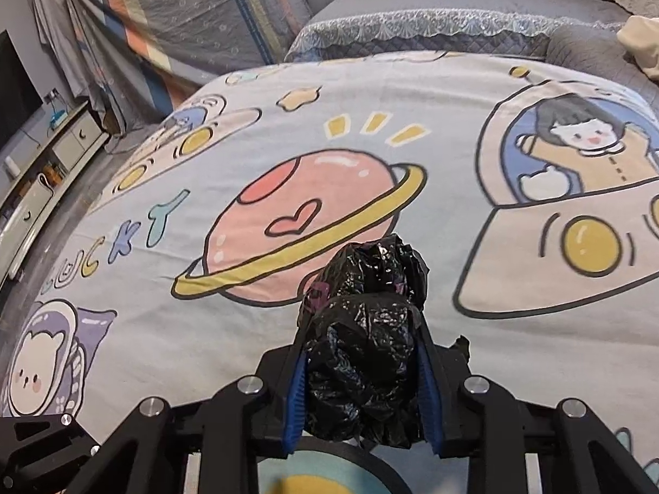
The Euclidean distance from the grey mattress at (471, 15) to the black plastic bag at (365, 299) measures 118.8 cm.
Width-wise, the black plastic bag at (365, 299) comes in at 3.6 cm.
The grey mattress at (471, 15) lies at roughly 92.0 cm from the camera.
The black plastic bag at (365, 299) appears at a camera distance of 10.8 cm.
